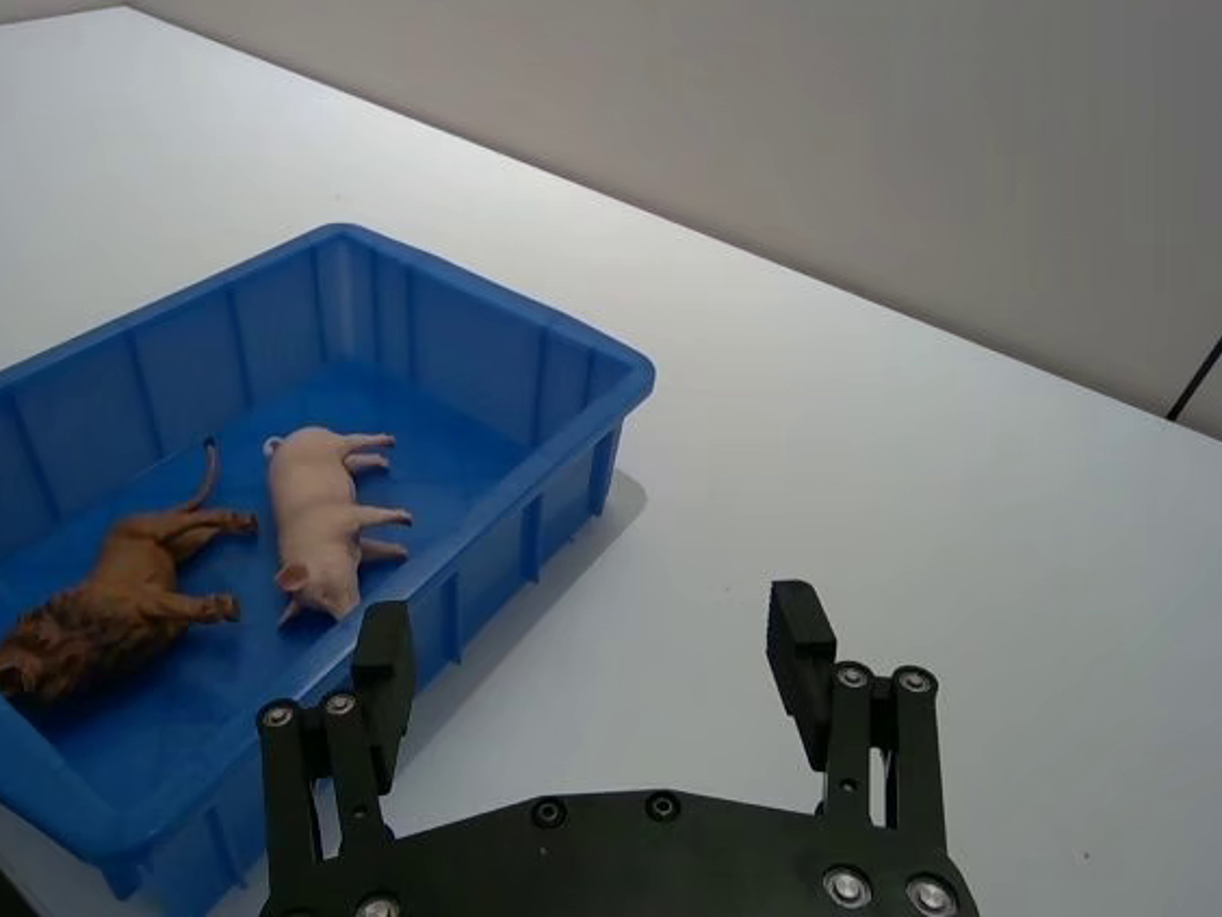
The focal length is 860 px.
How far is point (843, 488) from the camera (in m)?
0.403
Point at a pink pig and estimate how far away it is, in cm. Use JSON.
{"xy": [317, 510], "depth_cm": 31.9}
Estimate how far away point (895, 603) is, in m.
0.351
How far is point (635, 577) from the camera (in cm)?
34.8
